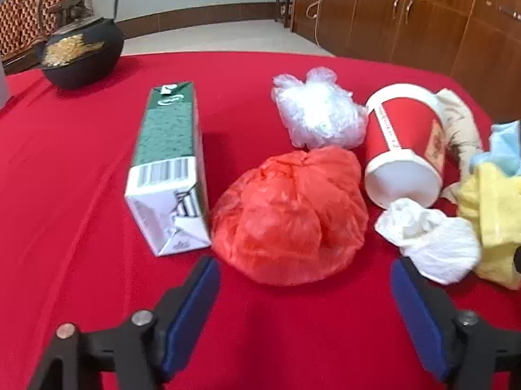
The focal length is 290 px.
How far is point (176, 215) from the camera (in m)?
0.14
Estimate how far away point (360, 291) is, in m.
0.15
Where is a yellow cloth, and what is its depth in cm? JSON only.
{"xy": [510, 212], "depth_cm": 13.6}
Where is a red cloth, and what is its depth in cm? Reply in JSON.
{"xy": [307, 379], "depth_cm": 11.5}
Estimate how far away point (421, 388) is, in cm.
11.1
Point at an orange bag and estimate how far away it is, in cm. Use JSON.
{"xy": [291, 220], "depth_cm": 13.2}
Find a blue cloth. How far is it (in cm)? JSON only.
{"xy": [504, 153], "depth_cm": 17.8}
